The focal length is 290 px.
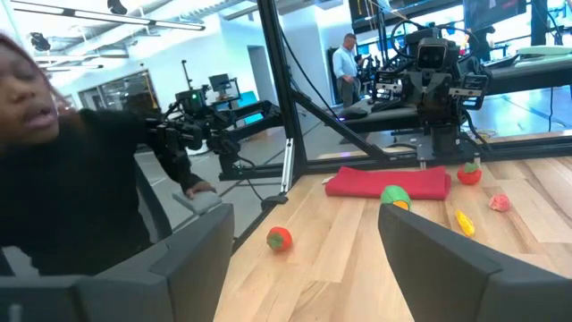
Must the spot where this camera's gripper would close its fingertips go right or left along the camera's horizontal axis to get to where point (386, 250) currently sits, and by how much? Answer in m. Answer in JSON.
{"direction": "right", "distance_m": 0.025}

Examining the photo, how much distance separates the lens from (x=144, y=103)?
14.090ft

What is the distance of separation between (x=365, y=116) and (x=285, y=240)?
2.478 feet

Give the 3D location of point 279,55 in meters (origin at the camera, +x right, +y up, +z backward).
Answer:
(-0.011, 0.267, -0.721)

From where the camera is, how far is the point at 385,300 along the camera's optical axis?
329 mm

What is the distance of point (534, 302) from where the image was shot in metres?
0.049

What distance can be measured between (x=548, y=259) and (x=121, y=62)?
16.128 feet

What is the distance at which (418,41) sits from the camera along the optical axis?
555 millimetres

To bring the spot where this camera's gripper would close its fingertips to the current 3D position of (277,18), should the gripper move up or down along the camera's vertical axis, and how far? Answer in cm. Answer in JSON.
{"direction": "up", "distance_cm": 37.3}

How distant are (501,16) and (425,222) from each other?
109.2 centimetres

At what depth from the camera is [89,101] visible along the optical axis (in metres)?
4.172

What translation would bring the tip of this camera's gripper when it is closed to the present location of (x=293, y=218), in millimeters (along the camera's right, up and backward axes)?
(9, -92, -464)

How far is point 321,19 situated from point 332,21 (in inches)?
6.25

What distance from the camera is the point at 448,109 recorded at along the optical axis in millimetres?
611

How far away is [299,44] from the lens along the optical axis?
13.357ft

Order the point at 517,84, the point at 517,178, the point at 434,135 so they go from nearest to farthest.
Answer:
the point at 517,178 < the point at 434,135 < the point at 517,84

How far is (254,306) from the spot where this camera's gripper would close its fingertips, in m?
0.307

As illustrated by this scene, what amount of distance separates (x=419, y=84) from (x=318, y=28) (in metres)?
3.901

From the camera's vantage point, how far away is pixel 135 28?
4.079 metres

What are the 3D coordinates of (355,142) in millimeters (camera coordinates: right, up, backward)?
(184, 52, -747)

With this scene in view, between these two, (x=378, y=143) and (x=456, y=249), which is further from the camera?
(x=378, y=143)

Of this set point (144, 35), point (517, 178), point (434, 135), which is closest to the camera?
point (517, 178)

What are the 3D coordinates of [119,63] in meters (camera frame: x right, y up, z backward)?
(-2.385, 1.432, -4.156)

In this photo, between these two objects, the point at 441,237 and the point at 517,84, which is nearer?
the point at 441,237

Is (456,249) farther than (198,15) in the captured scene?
No

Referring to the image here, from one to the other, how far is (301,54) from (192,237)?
4.324m

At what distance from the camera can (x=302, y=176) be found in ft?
2.628
